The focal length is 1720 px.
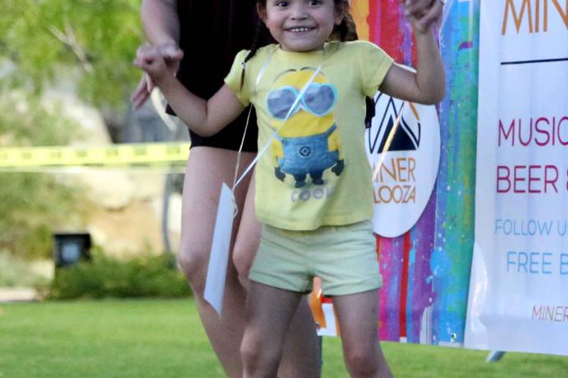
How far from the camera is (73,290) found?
1426cm

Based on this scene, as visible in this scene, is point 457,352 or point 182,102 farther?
point 457,352

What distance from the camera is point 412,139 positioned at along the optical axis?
4.73m

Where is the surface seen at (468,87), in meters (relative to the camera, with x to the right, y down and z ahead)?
(0.48, -0.27, 4.51)

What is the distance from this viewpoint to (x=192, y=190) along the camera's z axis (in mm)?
4339

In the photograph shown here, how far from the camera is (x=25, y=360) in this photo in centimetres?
791

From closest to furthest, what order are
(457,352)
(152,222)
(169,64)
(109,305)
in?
(169,64) → (457,352) → (109,305) → (152,222)

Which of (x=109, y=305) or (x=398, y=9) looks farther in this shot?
(x=109, y=305)

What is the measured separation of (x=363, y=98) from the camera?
4074 mm

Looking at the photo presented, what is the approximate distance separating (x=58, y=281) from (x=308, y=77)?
34.7 ft

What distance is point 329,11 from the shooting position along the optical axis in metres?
4.01

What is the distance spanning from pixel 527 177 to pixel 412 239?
0.49 m

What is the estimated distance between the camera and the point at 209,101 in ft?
13.9

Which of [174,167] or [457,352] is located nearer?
[457,352]

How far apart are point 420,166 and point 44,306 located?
28.5 feet

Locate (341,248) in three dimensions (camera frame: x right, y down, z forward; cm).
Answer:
(13, 14, 403)

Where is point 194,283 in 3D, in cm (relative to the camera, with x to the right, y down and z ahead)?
(-23, 24, 442)

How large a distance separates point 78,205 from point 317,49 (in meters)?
16.1

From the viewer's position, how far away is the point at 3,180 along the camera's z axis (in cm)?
1921

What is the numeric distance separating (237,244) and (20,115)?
16594 mm

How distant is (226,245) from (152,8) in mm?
641

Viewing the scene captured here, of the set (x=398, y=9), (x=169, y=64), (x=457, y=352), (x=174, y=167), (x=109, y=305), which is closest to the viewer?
(x=169, y=64)

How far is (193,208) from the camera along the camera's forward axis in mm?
4329
